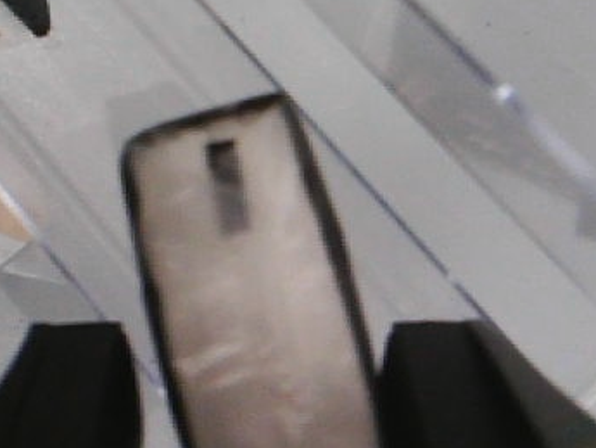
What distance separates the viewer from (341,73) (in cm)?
26.8

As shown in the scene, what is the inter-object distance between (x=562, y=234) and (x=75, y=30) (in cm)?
16.3

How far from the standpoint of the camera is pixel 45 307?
253 mm

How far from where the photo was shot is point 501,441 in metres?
0.094

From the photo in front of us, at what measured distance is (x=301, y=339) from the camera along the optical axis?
10.1 centimetres

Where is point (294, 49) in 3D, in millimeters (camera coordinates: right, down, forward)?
(-1, -55, 268)

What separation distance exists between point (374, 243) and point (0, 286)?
4.46 inches

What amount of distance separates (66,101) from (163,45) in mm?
35

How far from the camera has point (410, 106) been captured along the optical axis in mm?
267

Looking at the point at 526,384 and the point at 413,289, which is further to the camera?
the point at 413,289

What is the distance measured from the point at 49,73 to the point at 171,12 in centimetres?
4.4

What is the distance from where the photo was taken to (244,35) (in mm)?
267

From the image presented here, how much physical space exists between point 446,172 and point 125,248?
101 millimetres

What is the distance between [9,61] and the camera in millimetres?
261

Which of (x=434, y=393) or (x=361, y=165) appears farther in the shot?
(x=361, y=165)

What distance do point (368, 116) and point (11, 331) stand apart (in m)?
0.127

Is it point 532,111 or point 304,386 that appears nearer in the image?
point 304,386

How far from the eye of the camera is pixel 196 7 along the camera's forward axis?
0.268 m

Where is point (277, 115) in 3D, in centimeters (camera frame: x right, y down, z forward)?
(-0.3, -1.4, 10.6)

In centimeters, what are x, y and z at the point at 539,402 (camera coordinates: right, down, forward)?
(2.6, 1.9, 9.5)

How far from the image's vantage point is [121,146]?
260 millimetres
